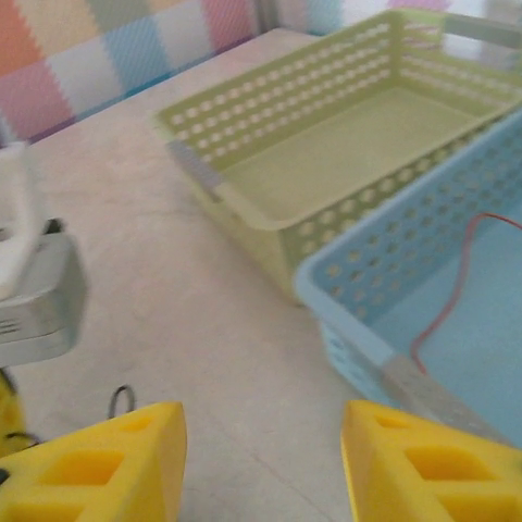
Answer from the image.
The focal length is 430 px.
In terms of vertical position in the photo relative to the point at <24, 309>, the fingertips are further down.
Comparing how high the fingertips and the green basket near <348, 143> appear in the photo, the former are lower.
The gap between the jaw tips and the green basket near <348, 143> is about 0.372 m.
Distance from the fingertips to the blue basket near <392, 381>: 0.084 m.
